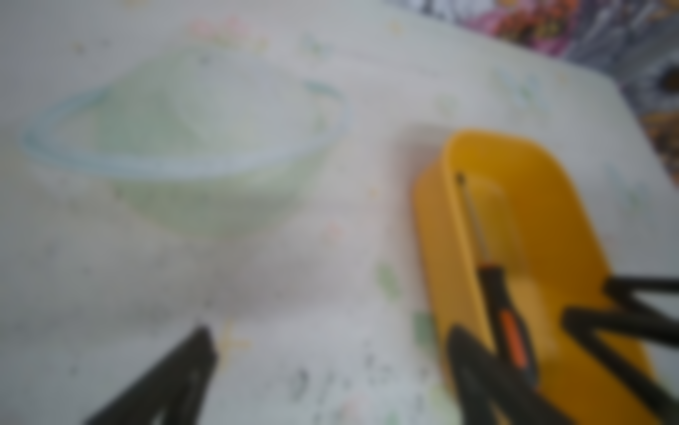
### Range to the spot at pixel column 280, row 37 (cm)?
29.4 cm

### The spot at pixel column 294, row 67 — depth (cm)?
28.3 cm

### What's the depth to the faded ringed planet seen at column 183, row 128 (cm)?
21.8 cm

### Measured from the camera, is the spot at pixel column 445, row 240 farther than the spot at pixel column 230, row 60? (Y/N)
N

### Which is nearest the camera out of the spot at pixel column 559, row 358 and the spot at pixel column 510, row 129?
The spot at pixel column 559, row 358

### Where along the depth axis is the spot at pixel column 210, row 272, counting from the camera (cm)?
18.5 cm

